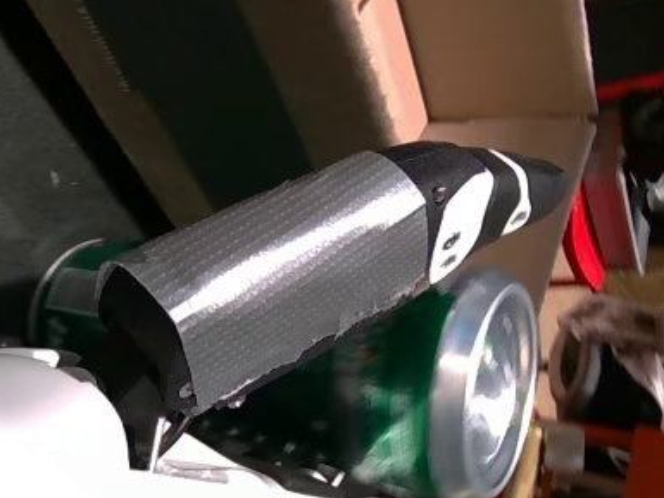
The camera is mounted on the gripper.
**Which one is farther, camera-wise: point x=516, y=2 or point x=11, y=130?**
point x=516, y=2

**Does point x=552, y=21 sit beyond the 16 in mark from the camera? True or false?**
false

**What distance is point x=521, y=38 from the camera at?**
12.4 in

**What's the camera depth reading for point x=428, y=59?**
13.3 in

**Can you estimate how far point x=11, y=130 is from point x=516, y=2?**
8.7 in

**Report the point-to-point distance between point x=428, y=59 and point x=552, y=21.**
2.3 in

